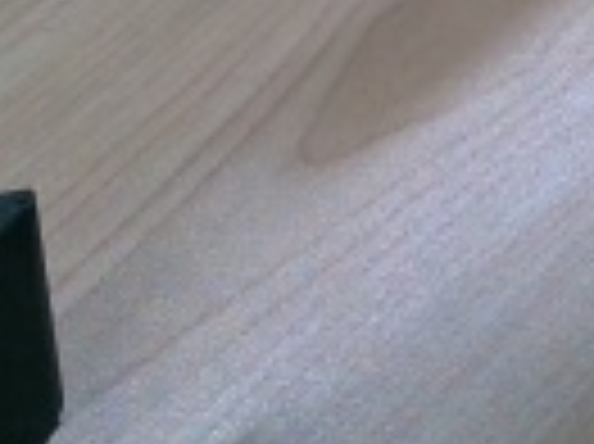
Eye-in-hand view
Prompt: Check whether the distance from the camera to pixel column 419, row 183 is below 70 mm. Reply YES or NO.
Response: NO

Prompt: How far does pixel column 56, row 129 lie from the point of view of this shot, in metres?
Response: 0.167 m

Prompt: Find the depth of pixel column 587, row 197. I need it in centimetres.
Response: 14.6 cm

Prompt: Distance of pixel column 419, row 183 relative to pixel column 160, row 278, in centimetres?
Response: 4.2 cm

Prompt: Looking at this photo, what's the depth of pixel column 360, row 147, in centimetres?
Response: 15.6 cm

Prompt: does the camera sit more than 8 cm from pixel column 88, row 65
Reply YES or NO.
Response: YES

